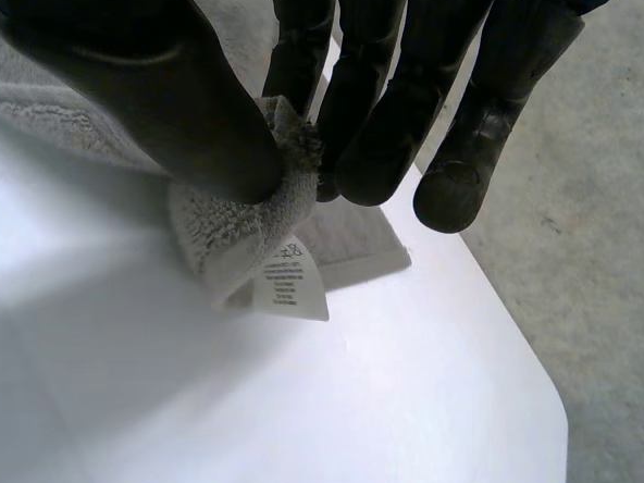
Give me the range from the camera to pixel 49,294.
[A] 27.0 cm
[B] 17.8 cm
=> [B] 17.8 cm
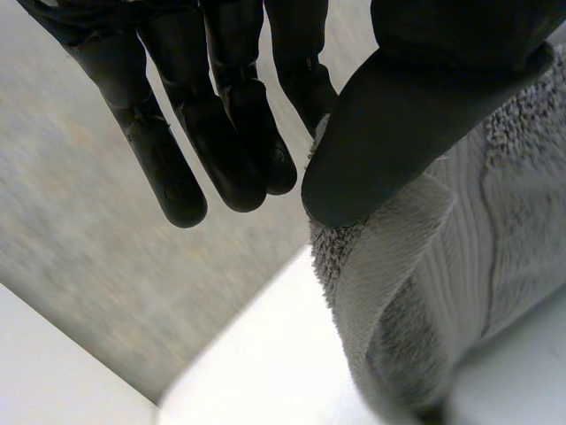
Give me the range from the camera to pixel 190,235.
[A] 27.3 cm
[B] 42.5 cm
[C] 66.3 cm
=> [C] 66.3 cm
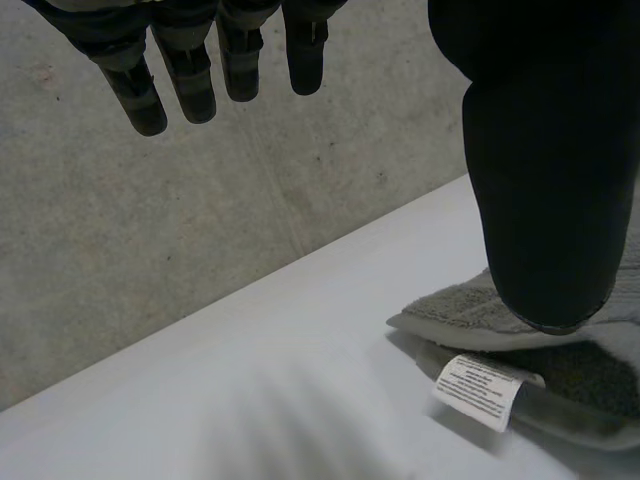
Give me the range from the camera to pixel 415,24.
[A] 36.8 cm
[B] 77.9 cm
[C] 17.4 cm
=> [B] 77.9 cm
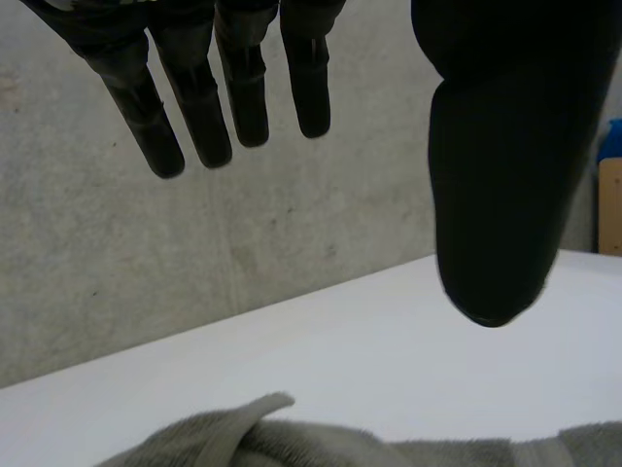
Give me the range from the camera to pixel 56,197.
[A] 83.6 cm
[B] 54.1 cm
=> [B] 54.1 cm
